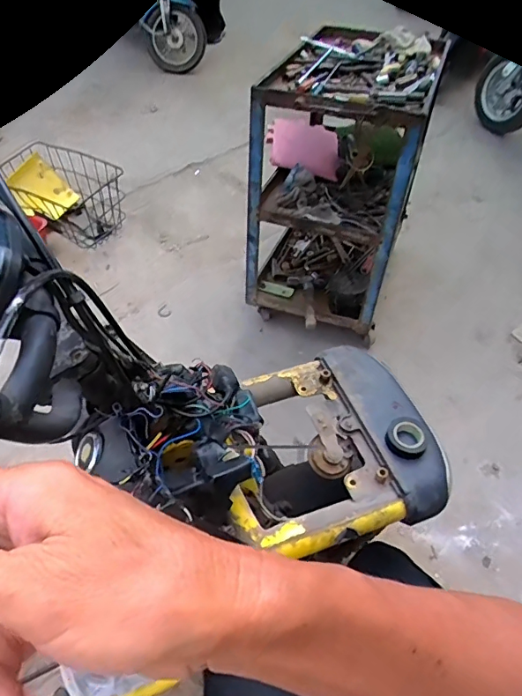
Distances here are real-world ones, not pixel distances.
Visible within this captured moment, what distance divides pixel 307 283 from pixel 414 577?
93.1cm

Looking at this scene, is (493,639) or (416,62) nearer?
(493,639)

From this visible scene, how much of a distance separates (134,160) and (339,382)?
5.420 ft

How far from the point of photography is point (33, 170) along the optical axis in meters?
1.676

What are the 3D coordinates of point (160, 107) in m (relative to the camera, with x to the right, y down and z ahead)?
(-0.420, -1.000, 2.053)

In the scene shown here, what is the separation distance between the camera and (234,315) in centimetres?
142.4

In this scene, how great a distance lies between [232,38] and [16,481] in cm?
275.5

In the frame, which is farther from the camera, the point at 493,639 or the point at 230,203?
the point at 230,203

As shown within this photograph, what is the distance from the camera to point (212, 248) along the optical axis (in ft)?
5.822

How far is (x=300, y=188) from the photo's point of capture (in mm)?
1271

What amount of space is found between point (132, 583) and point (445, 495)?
0.525m

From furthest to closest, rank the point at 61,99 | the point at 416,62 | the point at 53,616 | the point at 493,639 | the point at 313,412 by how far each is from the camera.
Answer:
the point at 61,99, the point at 416,62, the point at 313,412, the point at 493,639, the point at 53,616

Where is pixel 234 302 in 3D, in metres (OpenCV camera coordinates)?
(-0.076, -0.132, 1.433)

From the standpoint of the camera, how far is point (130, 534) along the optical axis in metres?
0.184

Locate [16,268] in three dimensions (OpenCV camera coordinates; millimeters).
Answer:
(-151, -49, 304)

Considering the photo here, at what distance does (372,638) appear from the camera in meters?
0.213

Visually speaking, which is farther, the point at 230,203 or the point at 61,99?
the point at 61,99

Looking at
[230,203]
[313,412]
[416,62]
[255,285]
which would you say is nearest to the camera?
[313,412]

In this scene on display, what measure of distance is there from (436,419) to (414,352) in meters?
0.354

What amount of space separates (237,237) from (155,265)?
32.4 cm

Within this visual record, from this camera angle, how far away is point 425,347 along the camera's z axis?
154.7 cm

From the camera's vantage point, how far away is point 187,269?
1.676 meters

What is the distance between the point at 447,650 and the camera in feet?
0.765
